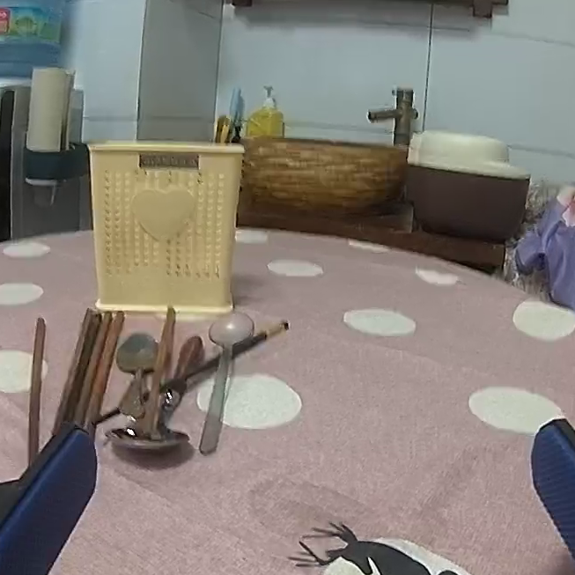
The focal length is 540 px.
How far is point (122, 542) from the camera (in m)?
0.213
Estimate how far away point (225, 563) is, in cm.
20.9
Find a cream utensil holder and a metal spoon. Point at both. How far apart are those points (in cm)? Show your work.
Cream utensil holder: at (165, 201), depth ≈ 47.3 cm
Metal spoon: at (233, 328), depth ≈ 42.5 cm
Difference in the image plane ≈ 12.9 cm
Depth difference = 47.3 − 42.5 = 4.8 cm
Straight-line distance = √(difference in the image plane² + depth difference²) = √(12.9² + 4.8²) = 13.8 cm
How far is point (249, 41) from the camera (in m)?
1.442
